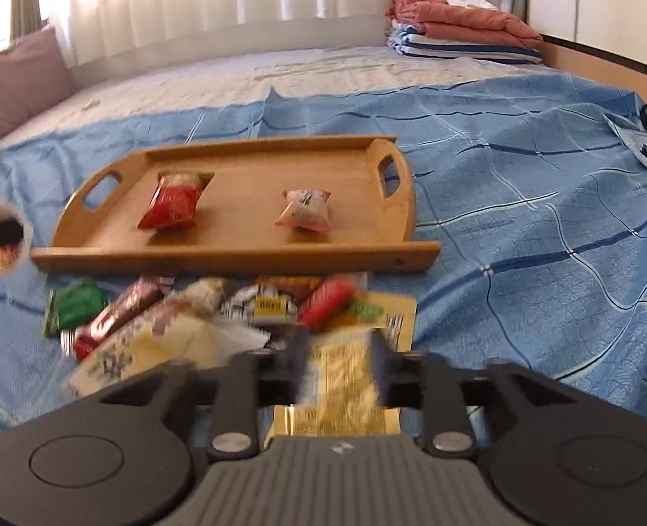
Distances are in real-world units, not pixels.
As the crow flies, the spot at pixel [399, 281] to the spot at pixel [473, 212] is 0.126 m.
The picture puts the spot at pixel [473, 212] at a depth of 0.346 m.
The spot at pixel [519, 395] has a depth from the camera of 0.069 m.
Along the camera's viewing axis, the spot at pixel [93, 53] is 1.350 m out.
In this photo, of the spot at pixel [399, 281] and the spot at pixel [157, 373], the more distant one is the spot at pixel [399, 281].
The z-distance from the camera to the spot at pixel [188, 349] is 0.204 m.
